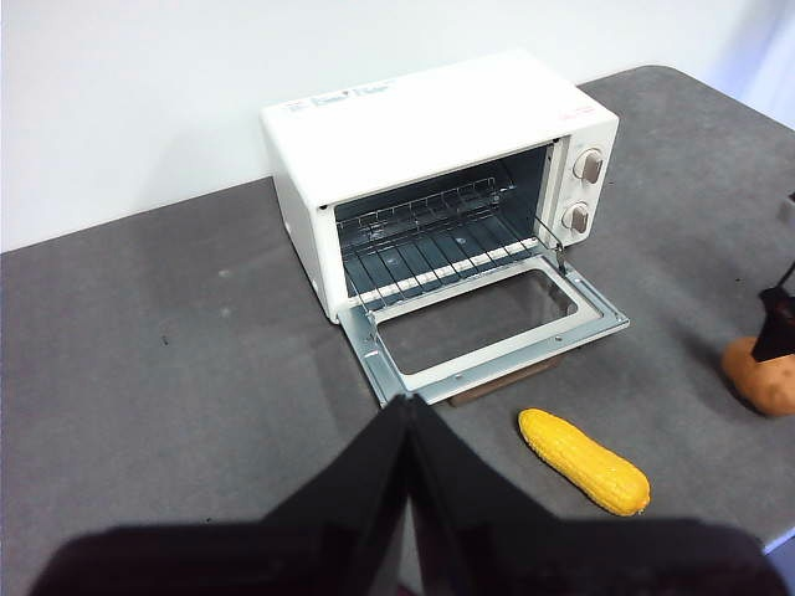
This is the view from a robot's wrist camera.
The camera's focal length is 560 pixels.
Input: How far ahead along the tool axis is the corn from the TCP? No need to be exact.
Output: 12 inches.
Input: Operator here: in the gripper camera, should I jog up or down to aim at the corn?
Output: Down.
Input: Determine whether the corn is positioned to the right of the gripper in the frame. True or false?
Output: True.
